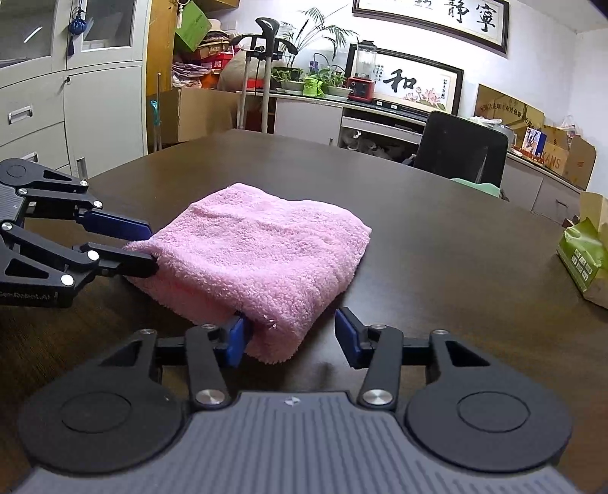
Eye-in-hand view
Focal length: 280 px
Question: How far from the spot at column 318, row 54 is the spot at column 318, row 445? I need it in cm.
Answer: 220.1

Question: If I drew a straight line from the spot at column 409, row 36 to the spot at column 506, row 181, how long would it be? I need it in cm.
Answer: 122.4

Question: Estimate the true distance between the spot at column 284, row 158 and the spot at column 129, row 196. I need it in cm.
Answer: 28.2

